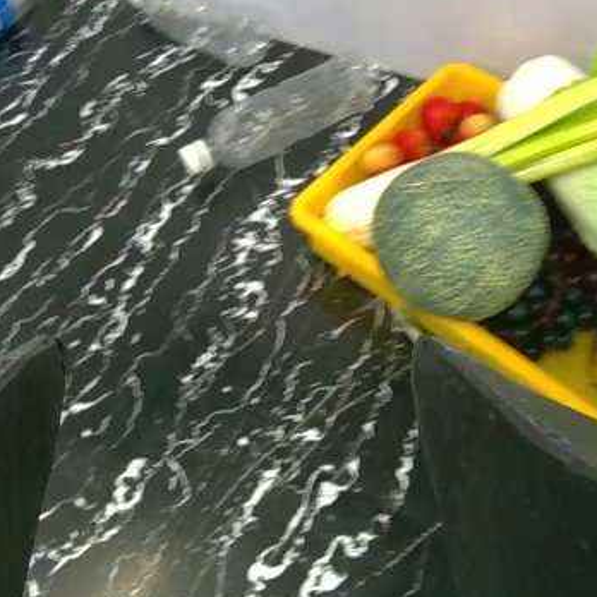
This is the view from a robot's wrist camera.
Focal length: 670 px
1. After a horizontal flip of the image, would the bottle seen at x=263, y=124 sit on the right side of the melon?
yes
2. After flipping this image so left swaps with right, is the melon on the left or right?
left
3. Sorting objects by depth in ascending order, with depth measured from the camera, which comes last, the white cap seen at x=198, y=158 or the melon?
the white cap
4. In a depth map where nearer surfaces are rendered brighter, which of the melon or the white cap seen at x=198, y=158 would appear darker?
the white cap
